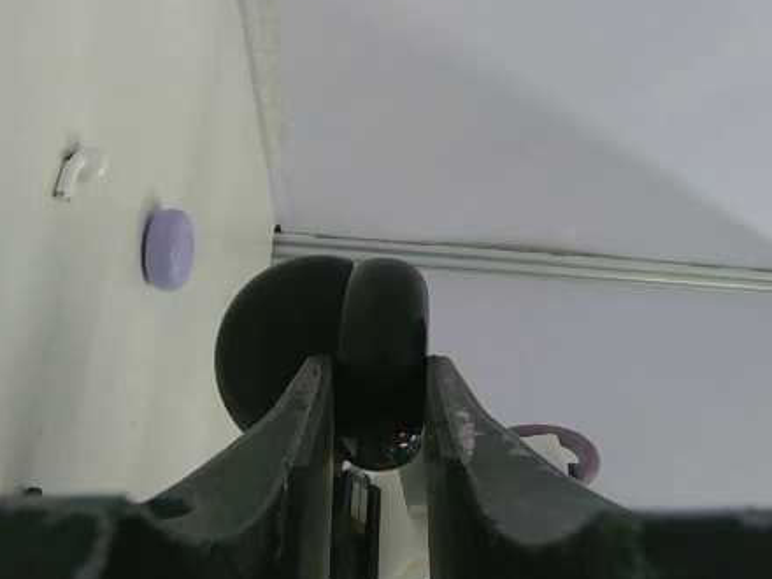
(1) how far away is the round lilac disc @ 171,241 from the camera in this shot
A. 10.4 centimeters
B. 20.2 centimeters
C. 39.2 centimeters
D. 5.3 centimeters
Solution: C. 39.2 centimeters
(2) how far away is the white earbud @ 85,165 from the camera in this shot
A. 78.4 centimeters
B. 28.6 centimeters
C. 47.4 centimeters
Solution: B. 28.6 centimeters
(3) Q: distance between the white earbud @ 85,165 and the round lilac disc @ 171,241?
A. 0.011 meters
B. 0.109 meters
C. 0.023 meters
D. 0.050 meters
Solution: B. 0.109 meters
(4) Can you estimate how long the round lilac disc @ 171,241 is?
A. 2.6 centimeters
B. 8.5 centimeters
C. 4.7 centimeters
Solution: C. 4.7 centimeters
